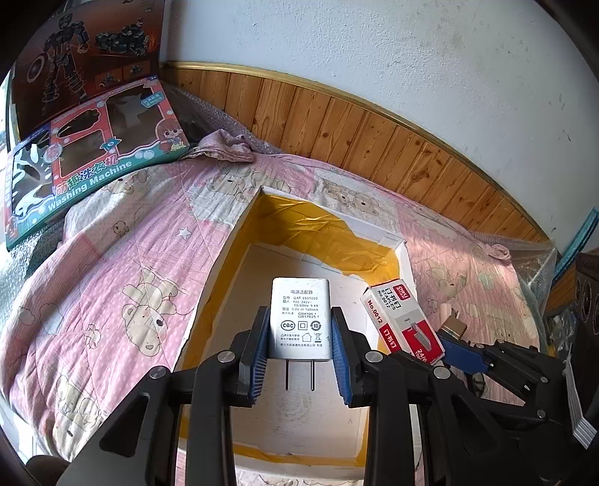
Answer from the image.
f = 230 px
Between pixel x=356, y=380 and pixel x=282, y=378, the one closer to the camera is pixel x=356, y=380.
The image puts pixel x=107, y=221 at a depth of 28.6 centimeters.
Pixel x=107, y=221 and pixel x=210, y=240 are 19.6 centimeters apart.
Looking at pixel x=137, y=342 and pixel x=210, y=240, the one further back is pixel x=210, y=240.
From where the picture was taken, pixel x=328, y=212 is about 30.8 centimeters away.
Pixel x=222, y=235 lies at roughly 38.2 centimeters from the camera.
